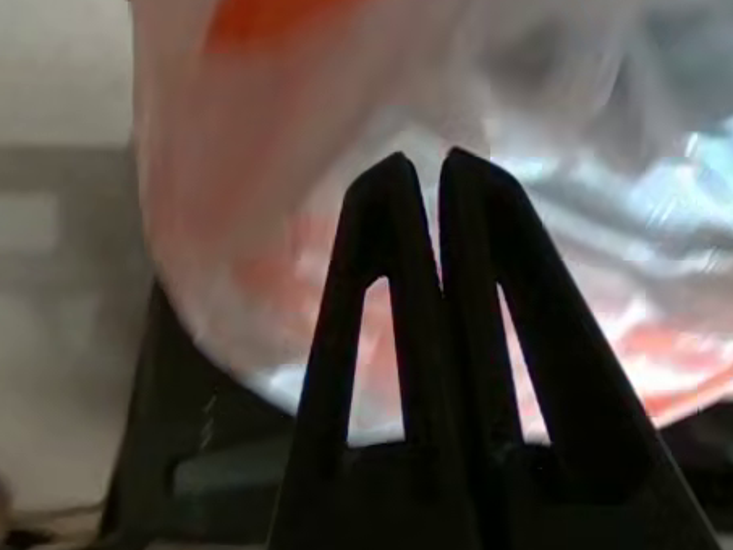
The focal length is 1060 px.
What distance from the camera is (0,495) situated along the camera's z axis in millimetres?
1101

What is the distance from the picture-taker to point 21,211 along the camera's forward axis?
0.65m

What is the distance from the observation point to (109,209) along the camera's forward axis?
0.65 meters

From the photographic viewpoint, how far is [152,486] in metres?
0.49

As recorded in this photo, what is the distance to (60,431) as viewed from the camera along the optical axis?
37.87 inches

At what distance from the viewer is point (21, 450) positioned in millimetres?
1002
